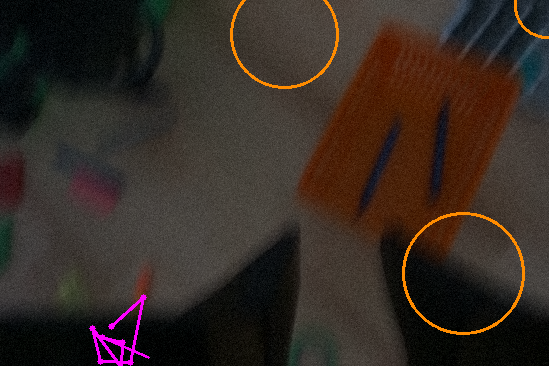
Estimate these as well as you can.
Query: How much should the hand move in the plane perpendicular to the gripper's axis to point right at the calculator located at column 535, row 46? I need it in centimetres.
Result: Just 18.0 centimeters right and 6.9 centimeters up.
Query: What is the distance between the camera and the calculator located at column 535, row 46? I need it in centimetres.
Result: Looks like 27.9 centimeters.
